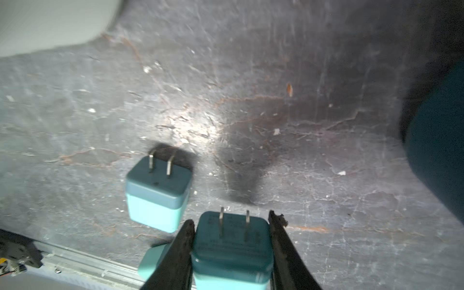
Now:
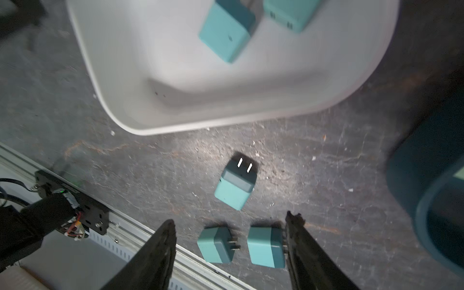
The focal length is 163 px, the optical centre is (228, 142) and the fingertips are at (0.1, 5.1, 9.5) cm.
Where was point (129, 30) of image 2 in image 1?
out of view
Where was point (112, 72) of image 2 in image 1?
out of view
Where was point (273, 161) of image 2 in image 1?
[212, 146]
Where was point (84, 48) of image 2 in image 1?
out of view
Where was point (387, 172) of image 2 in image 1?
[407, 134]
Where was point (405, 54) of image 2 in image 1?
out of view
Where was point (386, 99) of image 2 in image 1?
out of view
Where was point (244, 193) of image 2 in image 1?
[171, 210]
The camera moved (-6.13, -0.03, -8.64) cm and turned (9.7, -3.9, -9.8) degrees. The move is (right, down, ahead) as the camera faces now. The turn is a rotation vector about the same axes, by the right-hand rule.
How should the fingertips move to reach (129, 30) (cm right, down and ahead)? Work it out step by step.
Match in image 1: out of view, so can't triangulate
Depth: about 20.9 cm
Right of the camera: about -12.8 cm
Down from the camera: about -13.4 cm
Offset = (right, down, depth) - fingertips = (-12.8, -13.4, 20.9) - (0.1, 5.1, 9.5) = (-12.9, -18.5, 11.4) cm
Between the fingers? no
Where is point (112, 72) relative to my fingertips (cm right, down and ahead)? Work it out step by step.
Match in image 1: out of view, so can't triangulate
Depth: about 19.1 cm
Right of the camera: about -13.6 cm
Down from the camera: about -7.7 cm
Offset = (right, down, depth) - fingertips = (-13.6, -7.7, 19.1) - (0.1, 5.1, 9.5) = (-13.7, -12.8, 9.6) cm
Between the fingers? no
